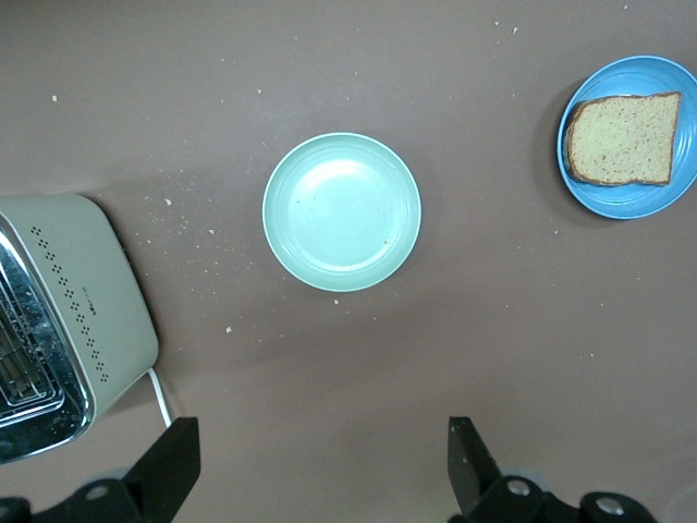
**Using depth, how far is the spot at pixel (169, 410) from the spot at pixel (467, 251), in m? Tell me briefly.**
~0.470m

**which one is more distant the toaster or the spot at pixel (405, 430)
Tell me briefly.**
The spot at pixel (405, 430) lies farther out.

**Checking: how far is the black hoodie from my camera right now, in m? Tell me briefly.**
I can't answer that: there isn't a black hoodie in the photo.

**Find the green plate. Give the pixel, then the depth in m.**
(341, 213), 0.546m

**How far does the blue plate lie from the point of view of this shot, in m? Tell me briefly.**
Roughly 0.554m.

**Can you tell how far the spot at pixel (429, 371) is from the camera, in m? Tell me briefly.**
Depth: 0.599m.

